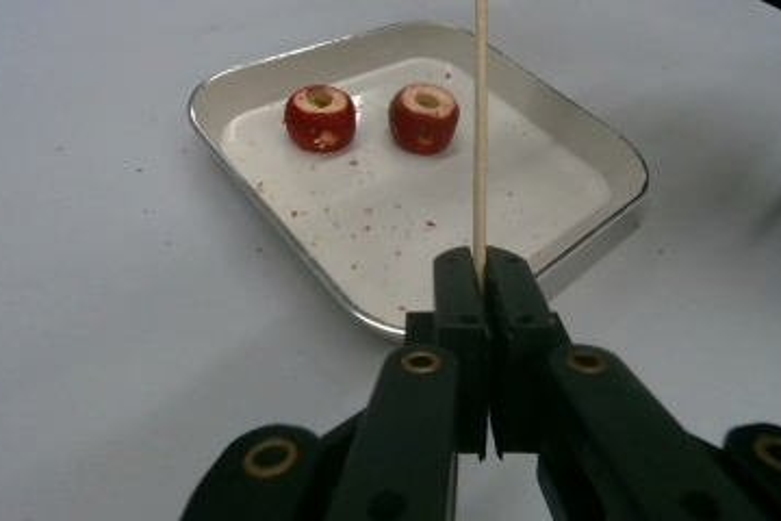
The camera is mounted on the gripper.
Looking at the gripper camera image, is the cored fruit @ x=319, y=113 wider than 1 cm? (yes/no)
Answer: yes
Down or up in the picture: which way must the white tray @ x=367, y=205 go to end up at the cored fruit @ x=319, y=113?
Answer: up
